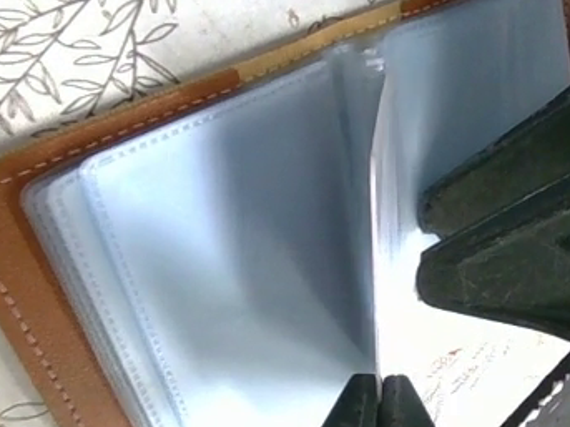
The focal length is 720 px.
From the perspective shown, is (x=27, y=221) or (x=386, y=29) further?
(x=386, y=29)

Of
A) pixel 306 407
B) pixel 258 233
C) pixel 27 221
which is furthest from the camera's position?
pixel 306 407

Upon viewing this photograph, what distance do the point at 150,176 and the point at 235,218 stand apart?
0.021 meters

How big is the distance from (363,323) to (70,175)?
83 millimetres

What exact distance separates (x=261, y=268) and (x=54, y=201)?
0.046 metres

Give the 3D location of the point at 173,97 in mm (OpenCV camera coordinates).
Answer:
(-20, -21, 142)

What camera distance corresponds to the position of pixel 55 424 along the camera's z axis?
15.2 centimetres

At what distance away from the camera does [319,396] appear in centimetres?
17.8

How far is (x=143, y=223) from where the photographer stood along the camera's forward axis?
5.40 inches

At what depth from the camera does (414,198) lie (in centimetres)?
17.8

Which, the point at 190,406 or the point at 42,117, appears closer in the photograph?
the point at 42,117

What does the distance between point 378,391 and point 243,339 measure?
4.1 centimetres

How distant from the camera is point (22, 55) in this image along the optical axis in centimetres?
12.9

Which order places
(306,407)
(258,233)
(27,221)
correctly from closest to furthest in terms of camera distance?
(27,221)
(258,233)
(306,407)

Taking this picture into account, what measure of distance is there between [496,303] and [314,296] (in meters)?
0.042

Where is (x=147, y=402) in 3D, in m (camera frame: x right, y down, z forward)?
(-0.028, 0.039, 0.148)

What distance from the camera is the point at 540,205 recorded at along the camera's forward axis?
0.139 m

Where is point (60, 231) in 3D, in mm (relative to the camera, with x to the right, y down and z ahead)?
(-38, 4, 129)

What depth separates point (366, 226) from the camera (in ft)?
0.559

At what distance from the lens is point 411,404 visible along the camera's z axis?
0.116 meters

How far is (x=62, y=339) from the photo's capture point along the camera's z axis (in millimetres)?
140

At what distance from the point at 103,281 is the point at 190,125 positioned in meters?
0.033

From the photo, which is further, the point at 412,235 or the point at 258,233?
the point at 412,235
